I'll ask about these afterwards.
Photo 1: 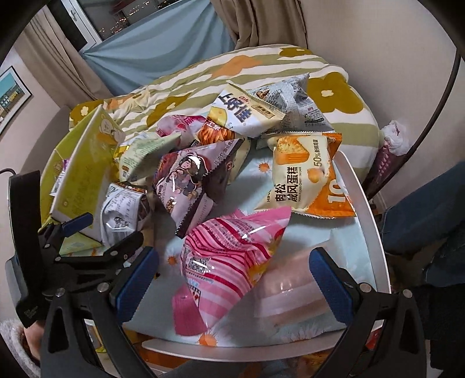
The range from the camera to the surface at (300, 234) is 18.1 cm.
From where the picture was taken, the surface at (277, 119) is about 18.3 cm away.
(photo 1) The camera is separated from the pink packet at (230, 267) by 11.3 cm.
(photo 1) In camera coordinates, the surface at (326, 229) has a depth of 17.3 cm.
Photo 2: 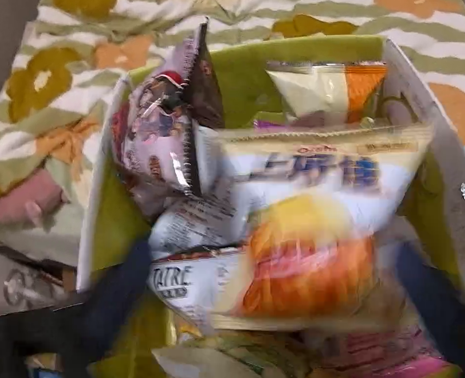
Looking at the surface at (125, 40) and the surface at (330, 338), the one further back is the surface at (125, 40).
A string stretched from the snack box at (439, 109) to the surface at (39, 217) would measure 73.2 cm.
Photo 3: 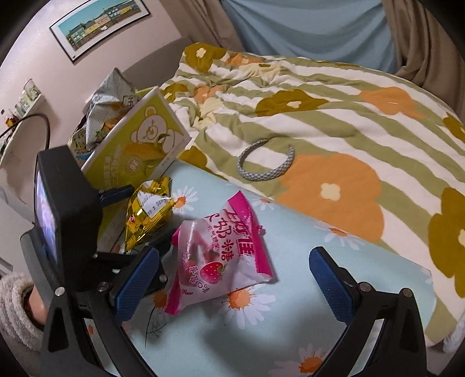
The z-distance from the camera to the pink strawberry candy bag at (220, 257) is 13.3 cm.
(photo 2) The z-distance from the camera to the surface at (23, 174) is 57.3 cm.
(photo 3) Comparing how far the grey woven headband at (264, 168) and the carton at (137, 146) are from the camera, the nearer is the carton.
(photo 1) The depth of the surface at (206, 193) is 17.6 cm.
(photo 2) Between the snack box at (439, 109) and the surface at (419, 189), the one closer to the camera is the snack box at (439, 109).
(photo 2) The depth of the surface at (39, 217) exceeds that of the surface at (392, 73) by 36.4 cm.
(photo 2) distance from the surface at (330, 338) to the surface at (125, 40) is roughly 96.2 cm
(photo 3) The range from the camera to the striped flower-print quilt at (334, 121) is 41.8 cm.
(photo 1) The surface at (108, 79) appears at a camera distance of 105.7 cm.
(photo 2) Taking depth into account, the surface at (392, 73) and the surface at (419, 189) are 10.5 cm apart.
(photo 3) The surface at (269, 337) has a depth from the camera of 11.4 cm.
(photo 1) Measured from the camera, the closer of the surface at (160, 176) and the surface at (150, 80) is the surface at (160, 176).
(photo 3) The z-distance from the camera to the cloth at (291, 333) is 11.0 cm.
